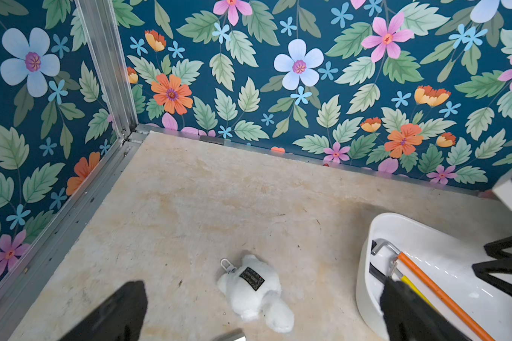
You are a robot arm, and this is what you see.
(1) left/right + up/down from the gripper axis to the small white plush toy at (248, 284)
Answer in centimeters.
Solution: It's 2.6 cm to the left and 19.7 cm down.
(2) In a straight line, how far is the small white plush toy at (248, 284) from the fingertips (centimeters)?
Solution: About 24.9 cm straight-line.
